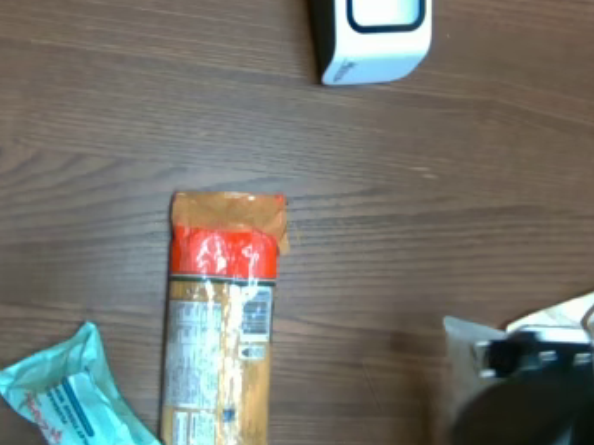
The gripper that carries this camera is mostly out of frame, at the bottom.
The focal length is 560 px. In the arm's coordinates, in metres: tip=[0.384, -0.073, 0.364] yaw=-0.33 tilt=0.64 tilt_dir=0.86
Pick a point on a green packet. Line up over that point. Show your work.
Green packet: pixel (57, 388)
Spot straight below the gripper: (130, 325)
Offset right in the picture ≈ -0.051 m
Offset up in the picture ≈ -0.044 m
Picture right, in the arm's axes = (cos(yaw), sin(yaw)) = (cos(-0.33), sin(-0.33)) = (0.946, -0.324)
Picture up, in the arm's axes = (-sin(yaw), cos(yaw)) = (0.324, 0.946)
Move = offset right × picture right + offset up × picture up = -0.051 × (0.946, -0.324) + (-0.044) × (0.324, 0.946) = (-0.063, -0.025) m
Goal = tip + move = (0.384, -0.073) + (-0.063, -0.025) = (0.321, -0.098) m
Distance to move = √((-0.063)² + (-0.025)²) = 0.068 m
Lined up before moving (within 0.02 m)? 0.068 ≥ 0.02, so no
